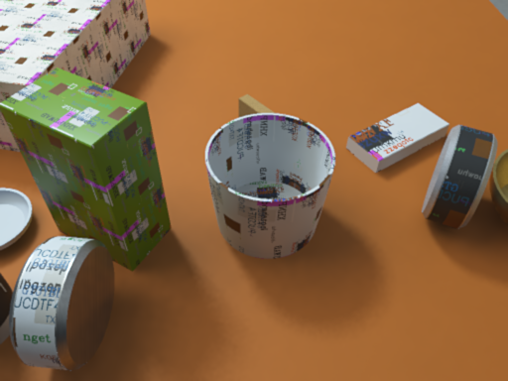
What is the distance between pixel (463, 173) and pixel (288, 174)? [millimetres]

151

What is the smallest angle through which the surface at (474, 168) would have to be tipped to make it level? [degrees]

36

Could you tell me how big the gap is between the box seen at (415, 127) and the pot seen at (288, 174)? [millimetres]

76

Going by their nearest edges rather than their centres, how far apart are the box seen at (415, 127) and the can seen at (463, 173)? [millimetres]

37

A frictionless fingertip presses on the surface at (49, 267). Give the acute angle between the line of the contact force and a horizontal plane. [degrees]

89

